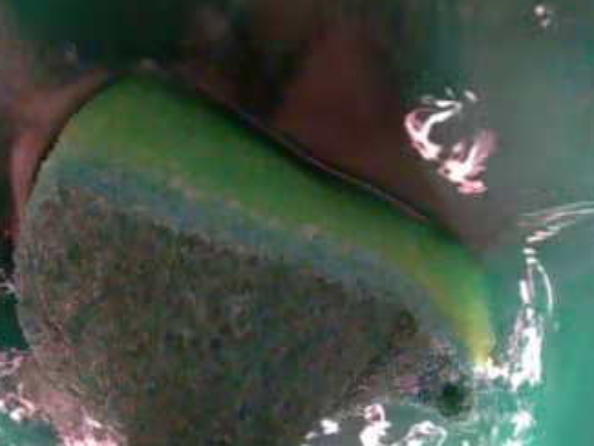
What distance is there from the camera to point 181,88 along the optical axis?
74mm

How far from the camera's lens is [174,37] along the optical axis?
71mm

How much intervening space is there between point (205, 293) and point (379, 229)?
0.081ft

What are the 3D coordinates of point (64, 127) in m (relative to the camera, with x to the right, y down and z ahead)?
(-0.029, -0.012, 0.072)

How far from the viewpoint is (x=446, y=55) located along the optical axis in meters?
0.078

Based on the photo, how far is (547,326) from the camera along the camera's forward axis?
0.099 meters

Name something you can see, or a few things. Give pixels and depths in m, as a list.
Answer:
- sponge [231, 306]: 0.070 m

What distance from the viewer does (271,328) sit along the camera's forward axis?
7.1 cm

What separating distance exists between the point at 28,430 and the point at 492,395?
0.076 meters

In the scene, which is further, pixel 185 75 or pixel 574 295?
pixel 574 295

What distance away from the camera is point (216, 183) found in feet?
0.236

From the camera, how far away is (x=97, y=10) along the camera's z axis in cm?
6.7

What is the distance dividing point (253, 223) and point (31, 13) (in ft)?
0.117

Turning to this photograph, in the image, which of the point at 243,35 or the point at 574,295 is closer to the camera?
the point at 243,35

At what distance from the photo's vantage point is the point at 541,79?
82 mm

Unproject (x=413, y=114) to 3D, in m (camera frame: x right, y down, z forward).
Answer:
(0.014, -0.014, 0.080)

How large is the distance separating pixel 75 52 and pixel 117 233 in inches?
0.88
